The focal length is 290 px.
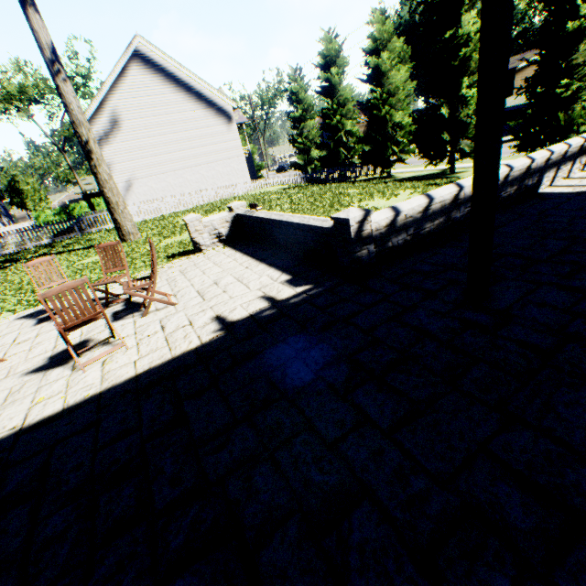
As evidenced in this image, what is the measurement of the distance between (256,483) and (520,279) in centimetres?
370

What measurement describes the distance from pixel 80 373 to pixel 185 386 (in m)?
1.75

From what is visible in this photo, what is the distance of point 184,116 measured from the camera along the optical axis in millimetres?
20781

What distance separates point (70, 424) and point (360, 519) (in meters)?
2.89

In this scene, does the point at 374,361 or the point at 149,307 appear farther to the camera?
the point at 149,307

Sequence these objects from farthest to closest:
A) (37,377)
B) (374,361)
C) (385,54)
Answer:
(385,54) → (37,377) → (374,361)

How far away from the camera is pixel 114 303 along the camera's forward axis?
5.89 metres

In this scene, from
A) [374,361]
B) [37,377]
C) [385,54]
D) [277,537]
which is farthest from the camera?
[385,54]

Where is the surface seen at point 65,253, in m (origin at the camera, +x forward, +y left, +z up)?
(13.09, 10.16, 1.78)

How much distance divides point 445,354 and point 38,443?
3.92 meters

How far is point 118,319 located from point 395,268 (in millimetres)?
4750

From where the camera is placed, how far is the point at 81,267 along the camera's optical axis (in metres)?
9.78

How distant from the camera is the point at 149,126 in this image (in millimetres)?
19938

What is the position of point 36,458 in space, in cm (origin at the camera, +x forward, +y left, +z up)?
(262, 230, -148)

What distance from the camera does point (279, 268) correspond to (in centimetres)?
570

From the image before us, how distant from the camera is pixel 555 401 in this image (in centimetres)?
208

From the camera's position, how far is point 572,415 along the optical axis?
6.44 feet

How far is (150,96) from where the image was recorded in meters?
19.5

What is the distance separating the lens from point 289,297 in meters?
4.48

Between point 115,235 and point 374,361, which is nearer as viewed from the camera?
point 374,361

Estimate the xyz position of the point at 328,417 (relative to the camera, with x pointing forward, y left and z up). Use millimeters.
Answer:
(2361, -284, -1000)

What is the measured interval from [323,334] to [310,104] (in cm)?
3223

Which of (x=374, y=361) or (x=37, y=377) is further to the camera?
(x=37, y=377)
